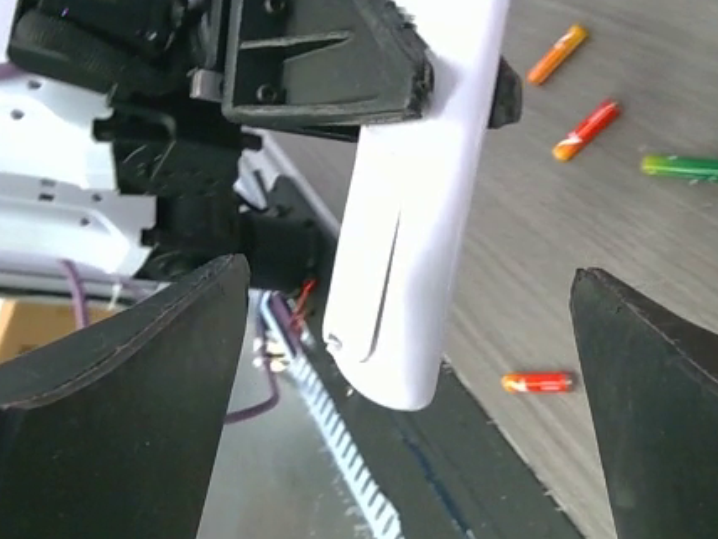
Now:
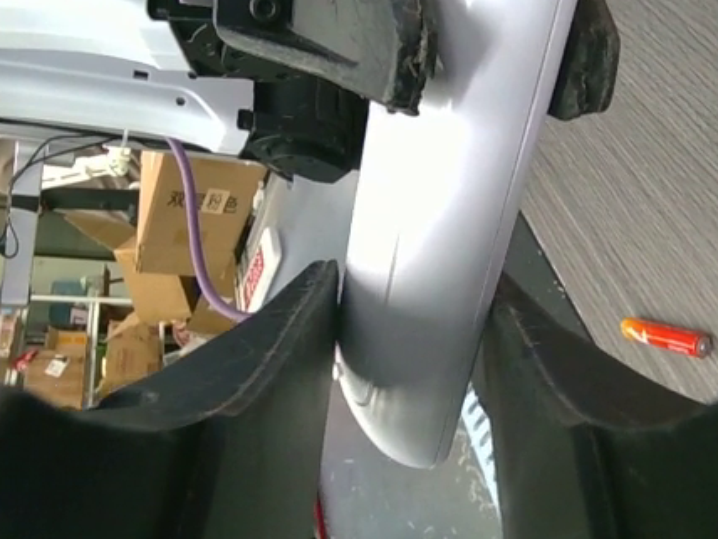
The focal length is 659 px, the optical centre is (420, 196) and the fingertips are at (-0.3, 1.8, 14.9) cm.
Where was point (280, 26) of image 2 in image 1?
[283, 103]
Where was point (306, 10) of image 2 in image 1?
[304, 90]
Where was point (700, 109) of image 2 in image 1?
[542, 200]
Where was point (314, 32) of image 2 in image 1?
[318, 97]
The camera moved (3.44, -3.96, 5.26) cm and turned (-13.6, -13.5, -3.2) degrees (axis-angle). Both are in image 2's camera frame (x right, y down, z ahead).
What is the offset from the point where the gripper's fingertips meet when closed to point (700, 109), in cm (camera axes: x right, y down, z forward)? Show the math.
Match in image 1: (542, 200)
Lens distortion: small
Corrected for the turn = (542, 200) rotated by (13.6, 13.5, 3.2) degrees = (724, 47)
Disparity in y = 47 − 109 = -62 px
Pixels from centre = 47 − 196 = -149 px
Depth = (focal length × move down − pixels from centre × move ahead) / disparity = (659 × (-3.96) − (-149) × 5.26) / (-62) = (-2609.64 − (-783.74)) / (-62) = -1825.9 / (-62) = 29.5 cm
Right of the camera = (x − centre x) × depth / focal length = (700 − 420) × 29.5 / 659 = 12.5 cm
Down from the camera = (y − centre y) × depth / focal length = (109 − 196) × 29.5 / 659 = -3.9 cm
Offset = (right, down, depth) − fingertips = (12.5, -3.9, 29.5) − (-0.3, 1.8, 14.9) = (12.8, -5.7, 14.6) cm
Between the fingers? no
